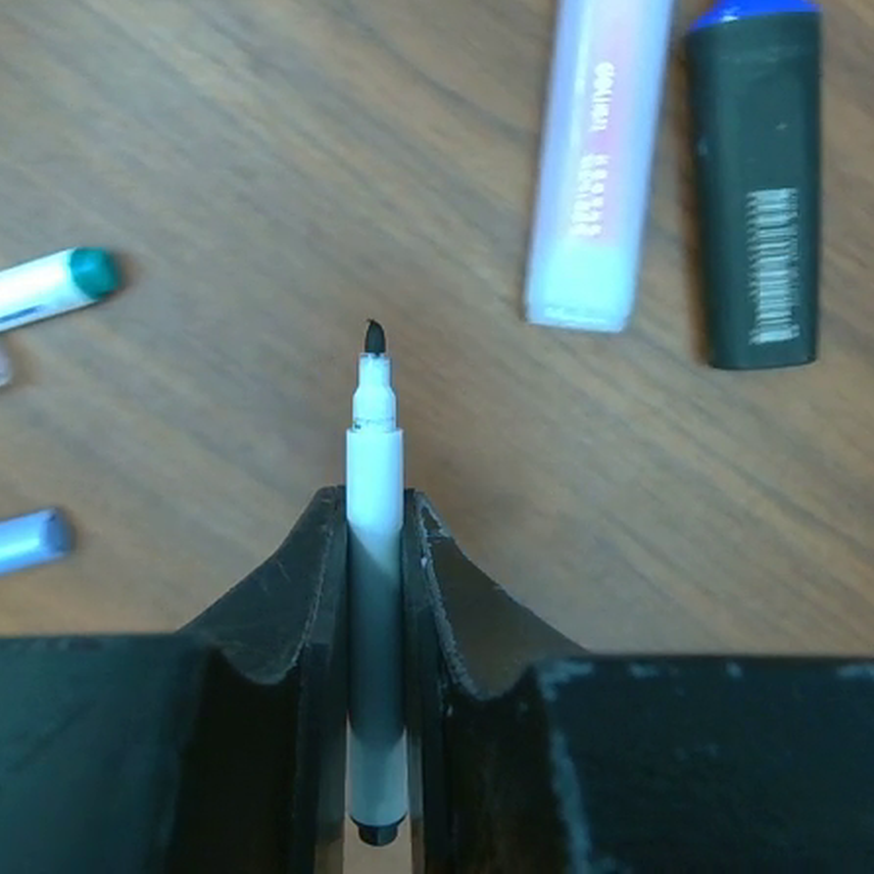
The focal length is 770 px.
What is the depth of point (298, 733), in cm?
6.5
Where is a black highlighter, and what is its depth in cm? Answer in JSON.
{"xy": [753, 51], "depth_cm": 15.7}
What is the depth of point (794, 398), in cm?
18.1
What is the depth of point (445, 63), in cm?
17.6
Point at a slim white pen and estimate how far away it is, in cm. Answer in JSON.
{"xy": [375, 441], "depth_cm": 11.9}
